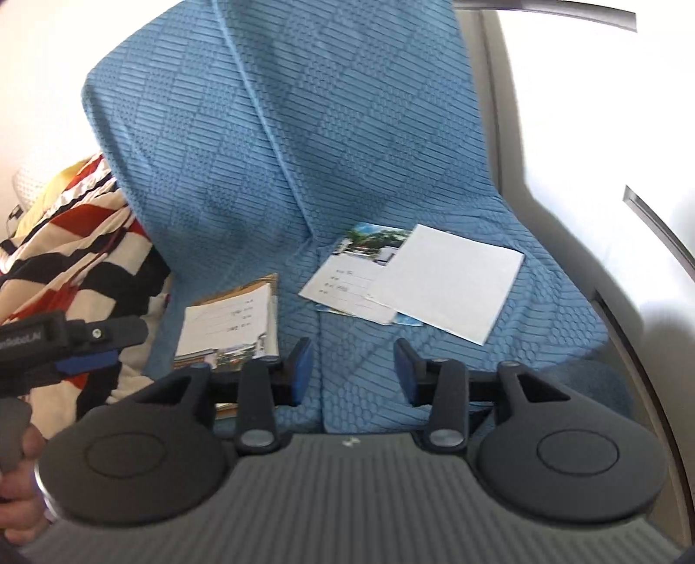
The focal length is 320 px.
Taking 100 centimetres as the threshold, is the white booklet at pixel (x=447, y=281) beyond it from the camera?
No
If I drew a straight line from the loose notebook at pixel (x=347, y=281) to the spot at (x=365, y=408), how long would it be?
21.4 centimetres
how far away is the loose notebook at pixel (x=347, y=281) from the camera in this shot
50.9 centimetres
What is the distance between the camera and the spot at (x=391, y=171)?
54.1 centimetres
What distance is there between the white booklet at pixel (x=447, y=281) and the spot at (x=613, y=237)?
27.3 centimetres
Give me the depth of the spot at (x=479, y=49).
48.9 centimetres
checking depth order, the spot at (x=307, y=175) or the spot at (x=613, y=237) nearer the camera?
The spot at (x=613, y=237)
